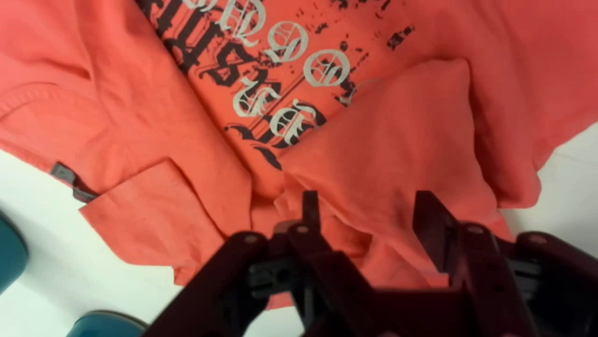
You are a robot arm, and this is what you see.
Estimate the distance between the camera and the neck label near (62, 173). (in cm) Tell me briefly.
Approximately 27.7 cm.
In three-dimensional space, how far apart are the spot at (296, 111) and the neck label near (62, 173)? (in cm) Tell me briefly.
About 20.3 cm.
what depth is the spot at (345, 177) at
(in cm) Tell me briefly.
The camera is 19.0 cm from the spot at (345, 177).
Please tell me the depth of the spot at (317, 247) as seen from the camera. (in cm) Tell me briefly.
11.3 cm from the camera.
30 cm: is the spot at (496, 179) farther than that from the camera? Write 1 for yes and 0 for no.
0
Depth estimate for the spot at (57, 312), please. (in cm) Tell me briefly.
That's 40.4 cm.
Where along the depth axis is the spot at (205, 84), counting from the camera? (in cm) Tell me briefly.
It's about 21.7 cm away.
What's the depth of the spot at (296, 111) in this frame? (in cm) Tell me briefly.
Depth: 21.5 cm.
